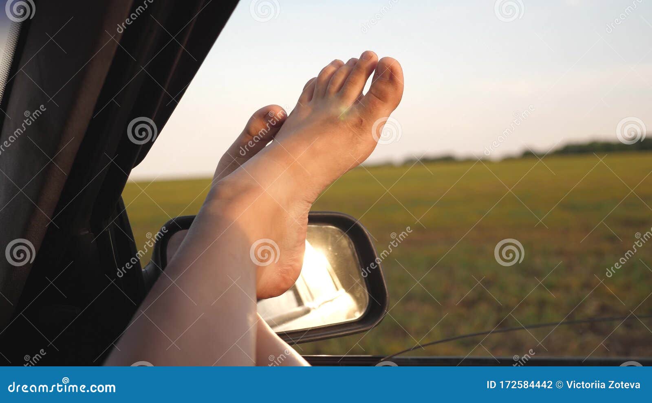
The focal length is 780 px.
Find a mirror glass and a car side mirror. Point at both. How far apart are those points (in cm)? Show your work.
Mirror glass: pixel (321, 285), depth ~ 78.6 cm
Car side mirror: pixel (319, 284), depth ~ 78.6 cm
Offset across the image ~ 0.3 cm
Depth offset = 78.6 - 78.6 = 0.0 cm
Straight-line distance = sqrt(offset across the image**2 + depth offset**2) = sqrt(0.3**2 + 0.0**2) = 0.3 cm
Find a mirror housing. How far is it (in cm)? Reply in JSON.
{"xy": [362, 278], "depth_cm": 79.6}
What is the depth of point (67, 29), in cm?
50.4
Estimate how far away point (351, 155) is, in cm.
78.6
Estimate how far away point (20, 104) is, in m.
0.526
